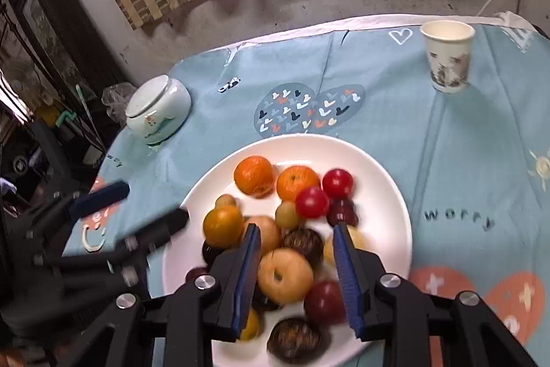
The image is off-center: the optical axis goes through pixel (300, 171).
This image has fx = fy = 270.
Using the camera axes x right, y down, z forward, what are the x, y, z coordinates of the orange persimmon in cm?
(-6.5, 5.5, 22.4)

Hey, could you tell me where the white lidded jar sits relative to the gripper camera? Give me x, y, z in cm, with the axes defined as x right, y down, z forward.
(-24.1, -9.2, 41.5)

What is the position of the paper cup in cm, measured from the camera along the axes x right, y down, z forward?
(18.2, -12.9, 26.8)

